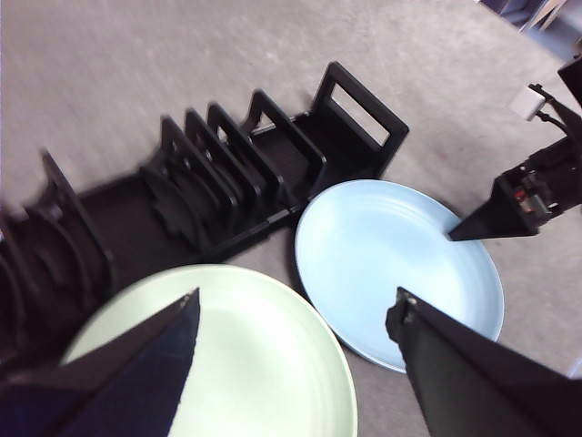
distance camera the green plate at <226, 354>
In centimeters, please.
32 centimeters
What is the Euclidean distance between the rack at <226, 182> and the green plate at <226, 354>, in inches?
5 inches
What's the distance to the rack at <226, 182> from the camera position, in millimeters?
337 millimeters
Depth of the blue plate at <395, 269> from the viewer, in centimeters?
41 centimeters
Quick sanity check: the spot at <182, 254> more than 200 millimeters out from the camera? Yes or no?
Yes
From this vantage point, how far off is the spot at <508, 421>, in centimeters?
7 centimeters
